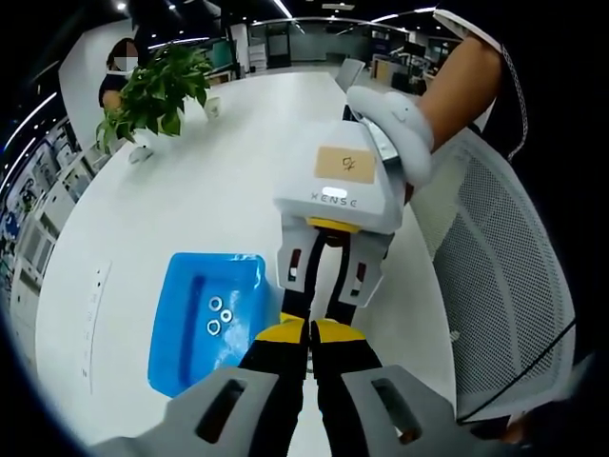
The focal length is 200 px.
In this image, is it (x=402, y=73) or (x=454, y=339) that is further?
(x=402, y=73)

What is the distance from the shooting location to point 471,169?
227mm

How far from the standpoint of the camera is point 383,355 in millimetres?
178

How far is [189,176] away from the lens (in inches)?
15.18

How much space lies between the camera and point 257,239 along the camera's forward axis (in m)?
0.28

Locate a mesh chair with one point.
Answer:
(495, 286)

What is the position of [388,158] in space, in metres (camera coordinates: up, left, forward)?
(0.031, -0.035, 0.079)

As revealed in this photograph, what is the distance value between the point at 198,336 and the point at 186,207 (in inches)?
9.38

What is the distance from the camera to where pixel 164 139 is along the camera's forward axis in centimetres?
55.7

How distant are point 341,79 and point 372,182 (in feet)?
3.98

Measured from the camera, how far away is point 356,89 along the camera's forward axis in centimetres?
7.7

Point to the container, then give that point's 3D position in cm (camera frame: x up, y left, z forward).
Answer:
(190, 352), at (-14.7, 14.0, 17.6)

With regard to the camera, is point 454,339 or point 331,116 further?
point 331,116

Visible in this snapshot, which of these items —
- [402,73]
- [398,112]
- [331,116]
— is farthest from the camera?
[402,73]

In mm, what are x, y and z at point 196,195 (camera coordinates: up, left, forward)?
(65, 216, 343)

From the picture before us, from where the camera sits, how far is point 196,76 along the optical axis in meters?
0.34

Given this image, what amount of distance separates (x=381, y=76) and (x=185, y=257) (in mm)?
5189

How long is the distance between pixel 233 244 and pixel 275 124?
1.342 feet

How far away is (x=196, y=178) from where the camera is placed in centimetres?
37.8
